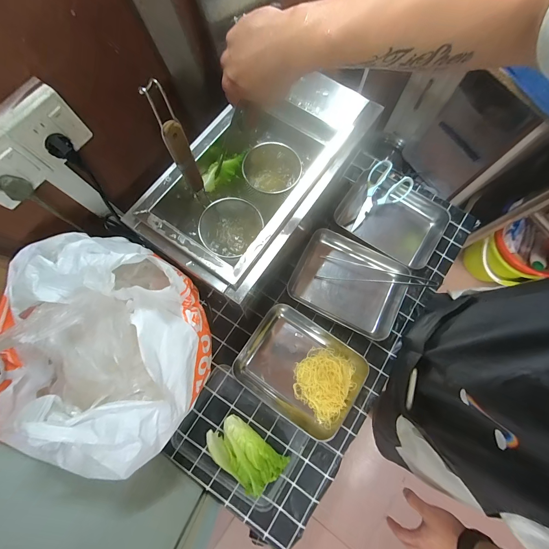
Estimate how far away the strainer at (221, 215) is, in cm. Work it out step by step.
Opposite edges: (139, 91), (254, 240)
Physical span ≈ 29.8 cm
Span in the image = √((254 − 139)² + (240 − 91)²) = 188 px
Focal length ≈ 280 px
Depth = focal length × physical span ÷ span in the image = 280 × 29.8 ÷ 188 = 44.4 cm
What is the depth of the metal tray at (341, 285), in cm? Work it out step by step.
Opposite edges: (299, 258), (399, 309)
Physical span ≈ 26.9 cm
Span in the image = √((399 − 299)² + (309 − 258)²) = 112 px
Depth = focal length × physical span ÷ span in the image = 280 × 26.9 ÷ 112 = 67.2 cm
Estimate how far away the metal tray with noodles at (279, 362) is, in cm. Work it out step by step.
Opposite edges: (250, 337), (351, 407)
Physical span ≈ 27.3 cm
Span in the image = √((351 − 250)² + (407 − 337)²) = 123 px
Depth = focal length × physical span ÷ span in the image = 280 × 27.3 ÷ 123 = 62.1 cm
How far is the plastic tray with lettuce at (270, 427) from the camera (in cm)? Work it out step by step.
Opposite edges: (195, 404), (291, 473)
Physical span ≈ 24.6 cm
Span in the image = √((291 − 195)² + (473 − 404)²) = 118 px
Depth = focal length × physical span ÷ span in the image = 280 × 24.6 ÷ 118 = 58.4 cm
